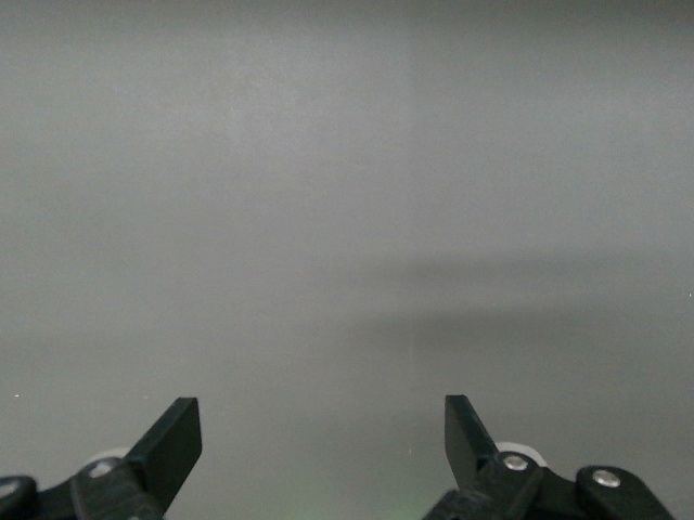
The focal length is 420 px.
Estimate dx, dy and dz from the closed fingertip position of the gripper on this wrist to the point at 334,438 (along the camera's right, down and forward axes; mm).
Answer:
(-13, 188, 440)

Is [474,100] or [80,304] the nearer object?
[474,100]

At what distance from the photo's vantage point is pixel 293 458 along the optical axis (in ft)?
2.011

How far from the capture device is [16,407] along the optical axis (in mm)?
603

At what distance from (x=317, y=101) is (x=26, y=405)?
23.37 inches

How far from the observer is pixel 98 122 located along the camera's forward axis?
1.679ft

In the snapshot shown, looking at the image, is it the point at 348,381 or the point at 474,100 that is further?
the point at 348,381

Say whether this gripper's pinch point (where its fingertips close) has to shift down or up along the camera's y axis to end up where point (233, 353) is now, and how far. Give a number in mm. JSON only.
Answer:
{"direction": "down", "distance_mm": 60}

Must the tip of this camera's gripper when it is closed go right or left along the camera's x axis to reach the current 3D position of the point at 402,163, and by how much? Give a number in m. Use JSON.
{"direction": "right", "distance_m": 0.075}

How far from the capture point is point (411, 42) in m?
0.484

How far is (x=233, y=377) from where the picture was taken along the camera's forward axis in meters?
0.585

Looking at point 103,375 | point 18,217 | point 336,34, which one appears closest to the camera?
point 336,34

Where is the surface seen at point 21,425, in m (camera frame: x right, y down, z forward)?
(-0.481, 0.235, 0.609)

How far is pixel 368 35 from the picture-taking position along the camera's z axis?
0.483 metres

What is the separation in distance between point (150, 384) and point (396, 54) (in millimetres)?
544

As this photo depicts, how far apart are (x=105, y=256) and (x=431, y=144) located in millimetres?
443

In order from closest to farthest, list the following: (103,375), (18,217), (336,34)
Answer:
(336,34) → (18,217) → (103,375)

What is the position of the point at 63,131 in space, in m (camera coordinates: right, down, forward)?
(-0.355, -0.165, 0.515)

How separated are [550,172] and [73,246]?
0.618 meters

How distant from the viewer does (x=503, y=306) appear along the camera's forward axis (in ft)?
1.818

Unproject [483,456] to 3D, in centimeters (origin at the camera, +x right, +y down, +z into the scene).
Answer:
(3.6, 5.2, 11.4)

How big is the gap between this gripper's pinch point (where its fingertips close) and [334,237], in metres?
0.386

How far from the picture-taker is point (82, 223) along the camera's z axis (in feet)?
1.774

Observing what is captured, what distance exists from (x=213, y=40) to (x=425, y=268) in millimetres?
375

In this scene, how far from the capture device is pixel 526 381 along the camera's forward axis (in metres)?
0.578

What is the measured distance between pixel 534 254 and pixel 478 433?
466 millimetres

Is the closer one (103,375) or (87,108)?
(87,108)
